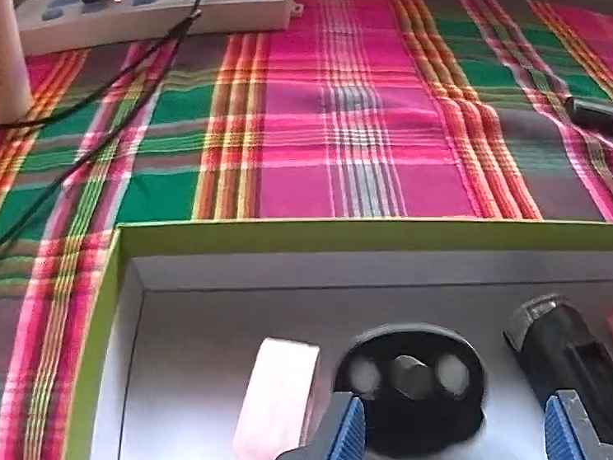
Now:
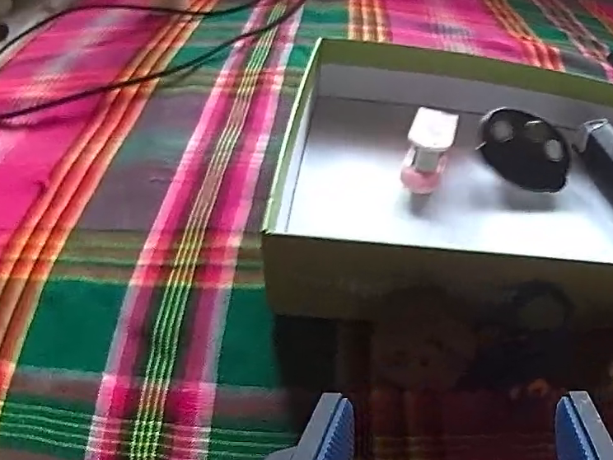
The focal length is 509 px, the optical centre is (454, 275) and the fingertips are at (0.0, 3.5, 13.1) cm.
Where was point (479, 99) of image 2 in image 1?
[369, 269]
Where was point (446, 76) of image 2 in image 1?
[316, 251]
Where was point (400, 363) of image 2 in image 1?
out of view
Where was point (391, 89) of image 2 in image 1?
[243, 275]
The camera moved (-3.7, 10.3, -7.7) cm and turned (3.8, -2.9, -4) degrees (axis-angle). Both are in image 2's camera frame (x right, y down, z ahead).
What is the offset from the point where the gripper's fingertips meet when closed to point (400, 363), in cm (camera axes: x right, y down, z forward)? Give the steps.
Match in image 1: out of view, so can't triangulate
Depth by eye ≈ 14.0 cm
Right of the camera = (x - centre x) × depth / focal length = (400 - 454) × 14.0 / 509 = -1.5 cm
Down from the camera = (y - centre y) × depth / focal length = (363 - 275) × 14.0 / 509 = 2.4 cm
From the fingertips = (right, down, depth) - fingertips = (-1.5, 2.4, 14.0) - (0.0, 3.5, 13.1) = (-1.5, -1.1, 0.9) cm
Between the fingers? maybe
